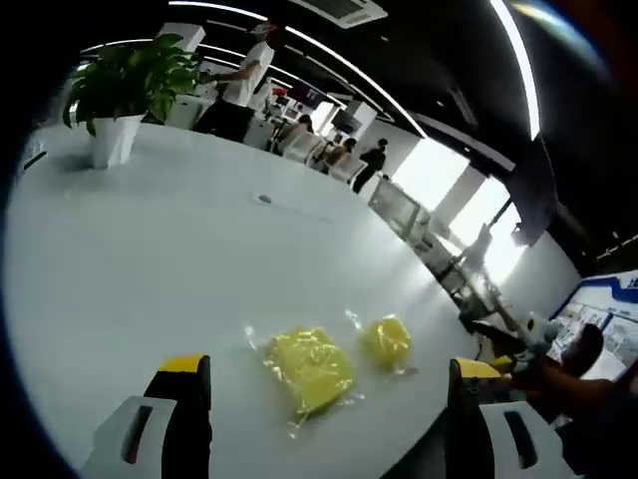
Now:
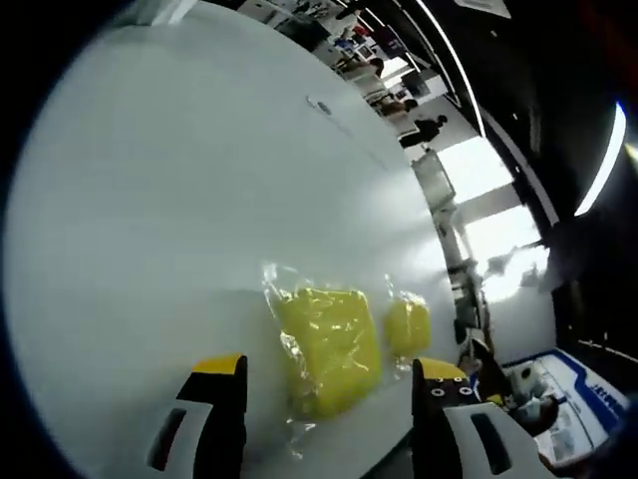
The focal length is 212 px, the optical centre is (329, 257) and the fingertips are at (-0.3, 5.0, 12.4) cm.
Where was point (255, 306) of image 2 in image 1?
[247, 356]
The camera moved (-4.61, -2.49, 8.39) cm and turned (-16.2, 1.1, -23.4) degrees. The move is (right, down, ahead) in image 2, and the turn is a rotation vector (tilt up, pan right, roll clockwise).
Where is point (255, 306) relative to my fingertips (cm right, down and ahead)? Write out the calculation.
In image 1: (247, 356)
Lens distortion: too large to triangulate
Depth: about 13.4 cm
Right of the camera: about -5.0 cm
Down from the camera: about 3.3 cm
Offset = (right, down, depth) - fingertips = (-5.0, 3.3, 13.4) - (-0.3, 5.0, 12.4) = (-4.7, -1.7, 1.0) cm
Would closing now pinch that exact spot? maybe
